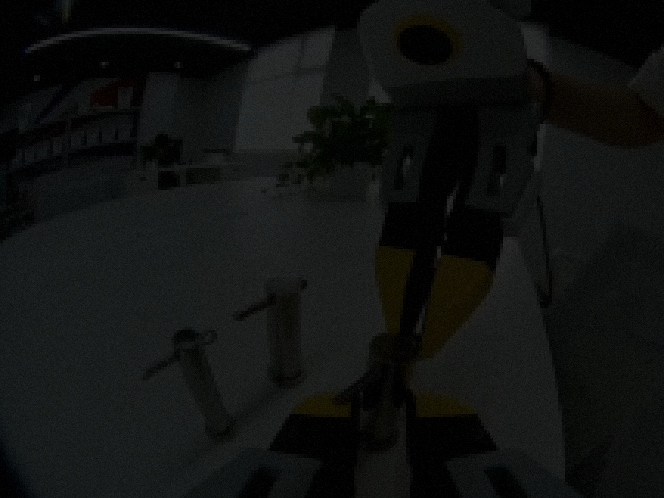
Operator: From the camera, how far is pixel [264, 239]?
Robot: 0.41 metres
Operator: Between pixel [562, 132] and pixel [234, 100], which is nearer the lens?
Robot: pixel [562, 132]
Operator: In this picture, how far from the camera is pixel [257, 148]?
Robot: 3.64 metres
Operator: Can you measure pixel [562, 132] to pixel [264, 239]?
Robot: 2.51 metres
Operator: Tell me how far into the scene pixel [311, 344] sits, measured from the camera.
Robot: 0.19 metres
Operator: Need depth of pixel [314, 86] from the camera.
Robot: 2.90 metres
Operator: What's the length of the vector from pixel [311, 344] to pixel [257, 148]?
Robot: 3.94 metres
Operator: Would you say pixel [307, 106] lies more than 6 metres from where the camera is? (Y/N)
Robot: N
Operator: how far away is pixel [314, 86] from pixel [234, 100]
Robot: 1.74 metres
